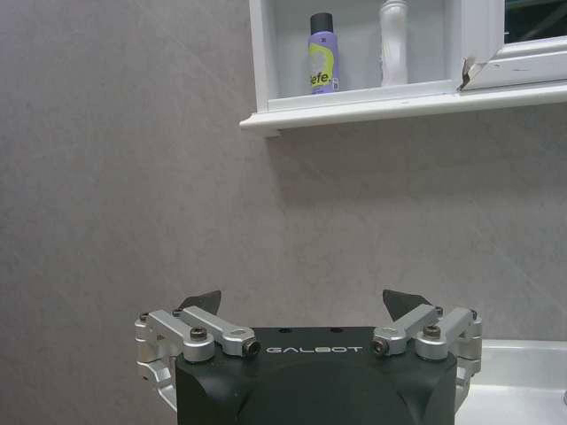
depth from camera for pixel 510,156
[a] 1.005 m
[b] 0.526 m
b
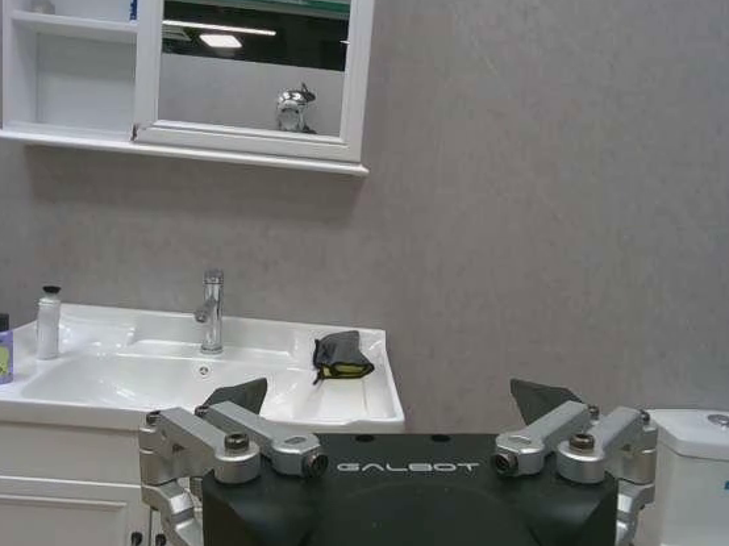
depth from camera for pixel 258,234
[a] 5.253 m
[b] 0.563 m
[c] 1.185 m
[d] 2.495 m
c
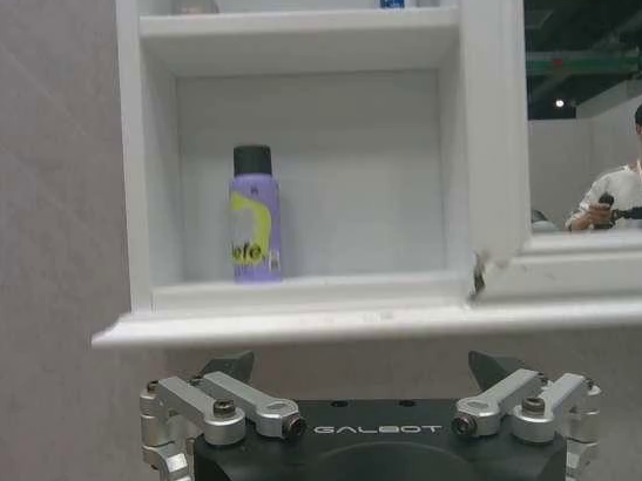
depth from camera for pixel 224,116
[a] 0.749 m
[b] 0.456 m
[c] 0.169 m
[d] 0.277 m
b
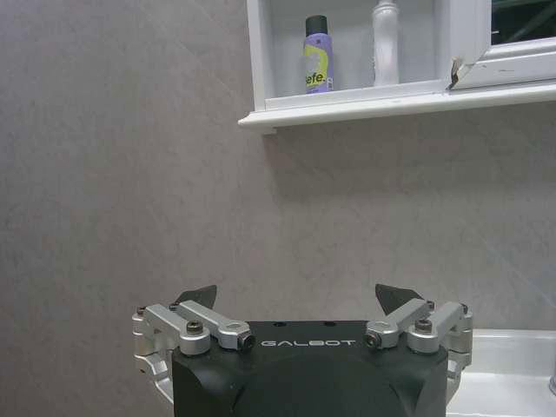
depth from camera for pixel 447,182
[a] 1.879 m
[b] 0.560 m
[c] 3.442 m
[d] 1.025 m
b
